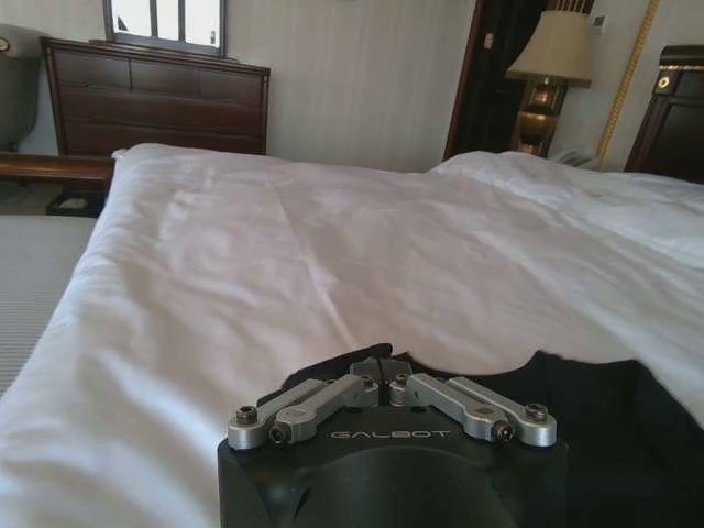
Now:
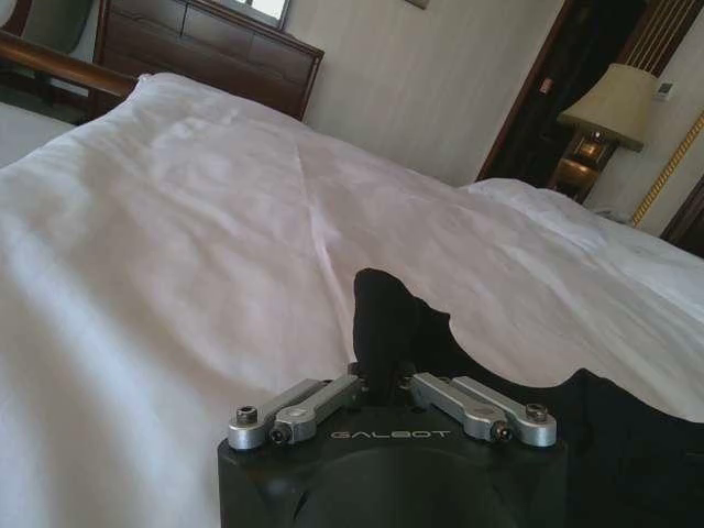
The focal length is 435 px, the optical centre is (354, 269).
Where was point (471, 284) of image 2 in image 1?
[451, 285]
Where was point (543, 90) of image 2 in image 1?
[487, 46]
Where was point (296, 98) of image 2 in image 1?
[255, 119]
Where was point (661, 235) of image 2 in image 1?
[627, 163]
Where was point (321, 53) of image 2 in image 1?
[268, 70]
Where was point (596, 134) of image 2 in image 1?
[545, 82]
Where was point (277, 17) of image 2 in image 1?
[216, 45]
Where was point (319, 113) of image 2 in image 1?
[280, 126]
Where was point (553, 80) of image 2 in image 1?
[494, 33]
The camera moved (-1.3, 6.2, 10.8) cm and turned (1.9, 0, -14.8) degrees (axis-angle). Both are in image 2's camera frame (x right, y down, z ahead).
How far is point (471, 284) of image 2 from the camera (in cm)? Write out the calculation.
Same point in image 1: (451, 285)
Lens distortion: small
With the camera's turn undone = (451, 285) rotated by (-1.9, 0, 14.8) degrees = (442, 324)
Shift in y = 324 - 284 = 40 px
Pixels from centre = 324 - 269 = 55 px
Depth = (focal length · move down - pixels from centre · move ahead) / shift = (435 · 6.2 - 55 · 10.8) / 40 = (2697 - 594) / 40 = 2103 / 40 = 52.6 cm
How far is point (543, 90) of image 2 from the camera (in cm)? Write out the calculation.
Same point in image 1: (487, 46)
Lens distortion: small
With the camera's turn undone = (487, 46) rotated by (-1.9, 0, 14.8) degrees = (535, 104)
Shift in y = 104 - 90 = 14 px
Pixels from centre = 104 - 269 = -165 px
Depth = (focal length · move down - pixels from centre · move ahead) / shift = (435 · 6.2 - (-165) · 10.8) / 14 = (2697 - (-1782)) / 14 = 4479 / 14 = 319.9 cm
